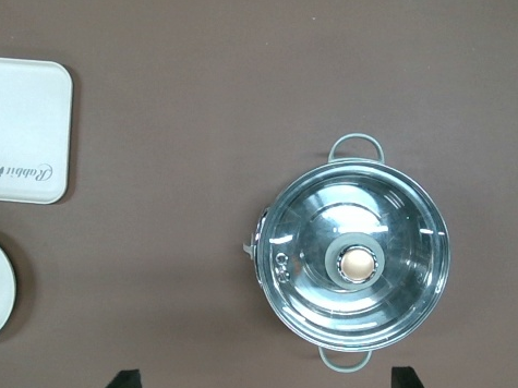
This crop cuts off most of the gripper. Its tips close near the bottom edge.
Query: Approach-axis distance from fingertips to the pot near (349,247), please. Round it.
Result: 13 inches.
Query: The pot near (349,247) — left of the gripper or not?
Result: No.
